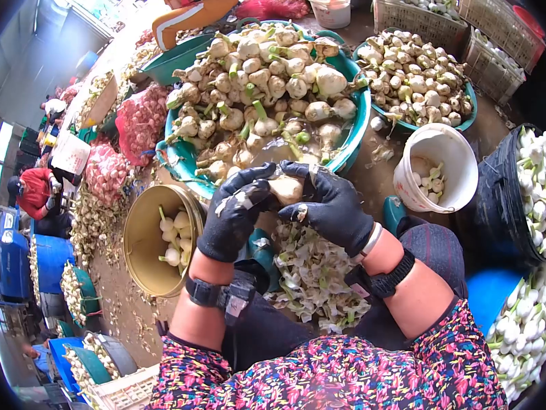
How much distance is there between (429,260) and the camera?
235mm

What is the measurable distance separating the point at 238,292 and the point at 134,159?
45.38 inches

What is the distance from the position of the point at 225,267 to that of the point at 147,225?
1.485 feet

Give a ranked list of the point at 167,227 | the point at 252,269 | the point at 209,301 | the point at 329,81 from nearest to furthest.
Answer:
the point at 209,301 → the point at 329,81 → the point at 252,269 → the point at 167,227

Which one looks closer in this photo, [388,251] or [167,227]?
[388,251]

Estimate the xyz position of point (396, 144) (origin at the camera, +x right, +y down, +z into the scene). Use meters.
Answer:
(0.494, -0.240, 0.712)

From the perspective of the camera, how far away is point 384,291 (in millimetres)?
221

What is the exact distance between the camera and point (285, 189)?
273 millimetres

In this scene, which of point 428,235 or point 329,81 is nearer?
point 428,235

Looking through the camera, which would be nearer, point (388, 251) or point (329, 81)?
point (388, 251)

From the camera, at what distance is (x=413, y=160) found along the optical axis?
668 mm

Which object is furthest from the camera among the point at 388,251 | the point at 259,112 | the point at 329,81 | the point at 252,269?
the point at 252,269

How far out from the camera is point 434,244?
0.796 ft

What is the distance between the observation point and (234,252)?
11.28 inches

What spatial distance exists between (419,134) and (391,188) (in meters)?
0.26

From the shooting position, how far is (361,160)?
0.72 meters

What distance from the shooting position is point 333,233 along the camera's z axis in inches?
9.38

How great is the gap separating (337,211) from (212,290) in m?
0.20

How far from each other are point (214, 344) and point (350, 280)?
229 mm

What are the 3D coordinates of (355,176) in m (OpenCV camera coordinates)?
(0.302, -0.103, 0.726)

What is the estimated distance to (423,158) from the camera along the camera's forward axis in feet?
2.10

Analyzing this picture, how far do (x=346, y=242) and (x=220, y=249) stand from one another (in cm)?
16.3

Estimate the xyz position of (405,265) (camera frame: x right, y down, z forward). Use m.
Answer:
(0.161, 0.074, 0.211)
